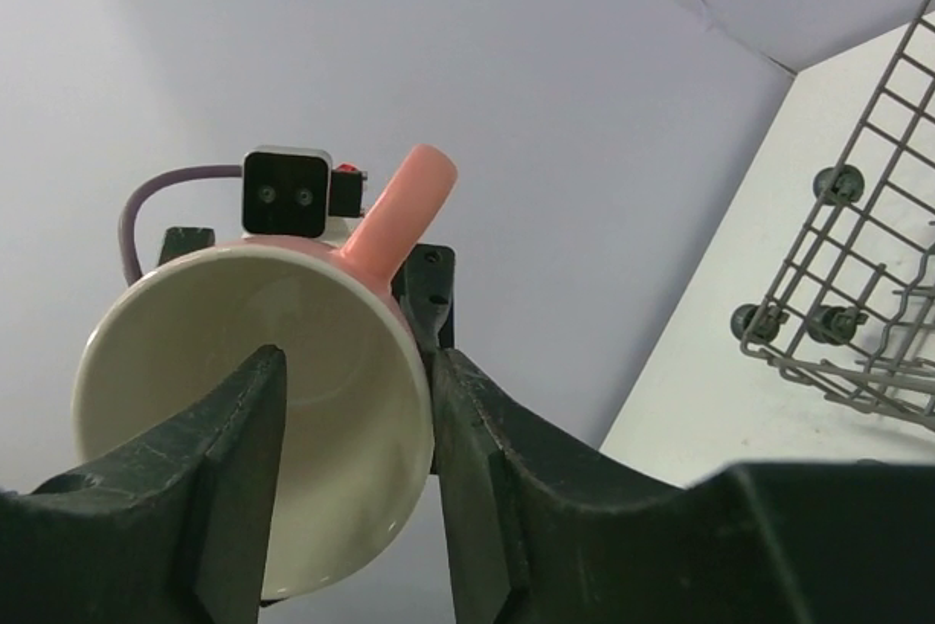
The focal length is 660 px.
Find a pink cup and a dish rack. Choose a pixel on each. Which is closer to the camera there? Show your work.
Pink cup: at (287, 292), depth ≈ 17.9 cm
Dish rack: at (885, 322), depth ≈ 47.2 cm
Compare the depths: 17.9 < 47.2
Closer: pink cup
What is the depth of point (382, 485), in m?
0.152
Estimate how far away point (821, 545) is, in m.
0.031
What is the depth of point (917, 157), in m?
0.539
